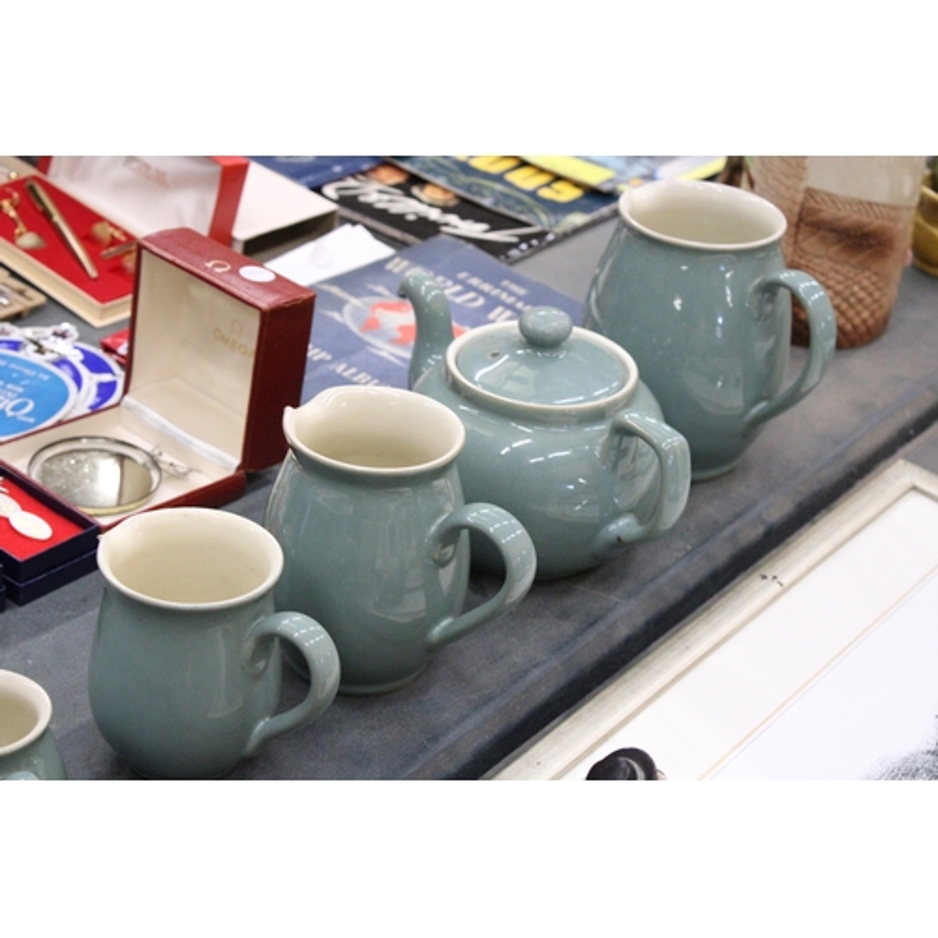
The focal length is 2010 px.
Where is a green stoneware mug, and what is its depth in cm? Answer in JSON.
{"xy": [385, 533], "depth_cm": 95.0}
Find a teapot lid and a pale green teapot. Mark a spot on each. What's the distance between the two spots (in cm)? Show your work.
Teapot lid: pixel (543, 363), depth ≈ 105.9 cm
Pale green teapot: pixel (550, 432), depth ≈ 103.5 cm
Gap in the image plane ≈ 3.7 cm
Depth gap = 105.9 - 103.5 = 2.4 cm
Total distance = sqrt(gap in the image plane^2 + depth gap^2) = sqrt(3.7^2 + 2.4^2) = 4.4 cm
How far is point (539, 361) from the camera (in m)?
1.059
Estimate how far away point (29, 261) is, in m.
1.316
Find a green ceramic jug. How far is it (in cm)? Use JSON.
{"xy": [708, 312], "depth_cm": 112.1}
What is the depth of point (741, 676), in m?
1.089
